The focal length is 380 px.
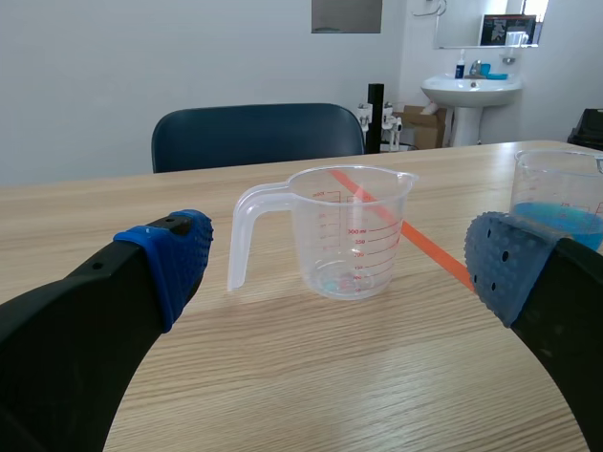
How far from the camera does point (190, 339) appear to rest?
254 millimetres

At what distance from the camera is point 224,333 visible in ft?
0.847

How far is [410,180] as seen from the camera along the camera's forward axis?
281 mm

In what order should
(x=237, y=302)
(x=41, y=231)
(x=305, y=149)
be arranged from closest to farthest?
1. (x=237, y=302)
2. (x=41, y=231)
3. (x=305, y=149)

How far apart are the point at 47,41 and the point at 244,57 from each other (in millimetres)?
778

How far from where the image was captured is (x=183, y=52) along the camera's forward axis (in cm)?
164.6

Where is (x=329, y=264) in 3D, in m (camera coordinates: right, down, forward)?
(0.020, 0.028, 0.275)

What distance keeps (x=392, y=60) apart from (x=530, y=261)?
7.406ft

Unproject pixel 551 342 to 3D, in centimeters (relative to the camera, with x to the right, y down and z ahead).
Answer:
(5.8, 2.7, 8.5)

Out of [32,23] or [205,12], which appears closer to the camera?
[32,23]

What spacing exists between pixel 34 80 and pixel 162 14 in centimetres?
56.8

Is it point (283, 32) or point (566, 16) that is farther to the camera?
point (566, 16)

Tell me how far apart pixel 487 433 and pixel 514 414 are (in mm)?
22

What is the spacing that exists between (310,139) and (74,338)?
73.8 centimetres

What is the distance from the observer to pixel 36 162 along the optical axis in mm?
1591

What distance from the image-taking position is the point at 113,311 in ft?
0.256

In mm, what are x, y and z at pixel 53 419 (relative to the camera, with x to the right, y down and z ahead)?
(-42, 33, 63)

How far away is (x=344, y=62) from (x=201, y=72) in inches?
29.49

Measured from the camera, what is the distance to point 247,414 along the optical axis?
7.84 inches

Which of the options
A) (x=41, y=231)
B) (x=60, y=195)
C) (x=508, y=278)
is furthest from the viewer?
(x=60, y=195)

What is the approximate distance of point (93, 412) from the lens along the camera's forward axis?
73mm

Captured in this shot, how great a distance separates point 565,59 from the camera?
91.21 inches

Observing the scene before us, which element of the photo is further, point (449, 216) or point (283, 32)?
point (283, 32)
